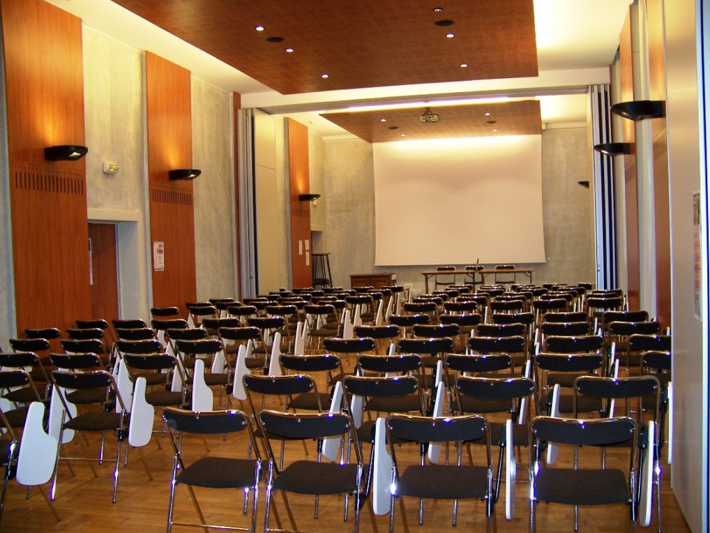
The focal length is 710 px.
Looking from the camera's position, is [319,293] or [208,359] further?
[319,293]

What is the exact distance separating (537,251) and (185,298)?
33.3 ft

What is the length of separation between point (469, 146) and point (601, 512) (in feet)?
53.5

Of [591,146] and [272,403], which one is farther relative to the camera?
[591,146]

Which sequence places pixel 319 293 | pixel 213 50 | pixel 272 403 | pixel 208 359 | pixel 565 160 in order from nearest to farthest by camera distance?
1. pixel 272 403
2. pixel 208 359
3. pixel 213 50
4. pixel 319 293
5. pixel 565 160

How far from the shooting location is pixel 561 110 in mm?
17750

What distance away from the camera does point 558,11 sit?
1078 centimetres

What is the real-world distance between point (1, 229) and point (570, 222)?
601 inches

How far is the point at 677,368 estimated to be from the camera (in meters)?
4.14

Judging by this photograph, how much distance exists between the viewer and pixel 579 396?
5108mm

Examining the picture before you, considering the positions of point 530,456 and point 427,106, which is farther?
point 427,106

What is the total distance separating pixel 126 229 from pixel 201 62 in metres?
3.52

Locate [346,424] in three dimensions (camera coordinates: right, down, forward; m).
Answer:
(-0.04, 0.75, 3.40)

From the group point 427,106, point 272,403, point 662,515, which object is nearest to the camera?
point 662,515

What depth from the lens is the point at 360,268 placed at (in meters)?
21.5

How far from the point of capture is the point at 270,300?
38.6 ft

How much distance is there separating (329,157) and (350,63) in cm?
1009

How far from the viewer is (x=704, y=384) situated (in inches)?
136

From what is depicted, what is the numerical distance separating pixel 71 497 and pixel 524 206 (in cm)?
1634

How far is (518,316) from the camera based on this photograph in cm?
774

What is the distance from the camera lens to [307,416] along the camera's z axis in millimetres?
3419

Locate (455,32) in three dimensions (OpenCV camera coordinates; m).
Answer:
(1.40, -3.27, 9.97)

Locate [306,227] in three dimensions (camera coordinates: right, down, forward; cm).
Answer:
(-129, -103, 1900)
